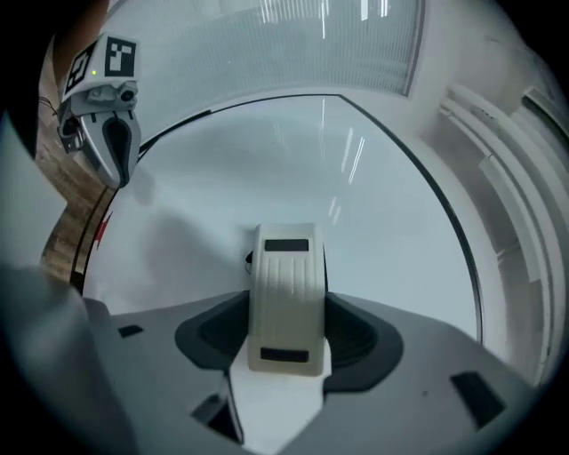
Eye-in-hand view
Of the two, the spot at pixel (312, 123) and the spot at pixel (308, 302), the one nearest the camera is the spot at pixel (308, 302).
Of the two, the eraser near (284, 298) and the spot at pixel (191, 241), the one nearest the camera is the eraser near (284, 298).
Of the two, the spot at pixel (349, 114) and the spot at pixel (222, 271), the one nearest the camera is the spot at pixel (222, 271).
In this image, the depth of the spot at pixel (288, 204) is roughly 159 mm.
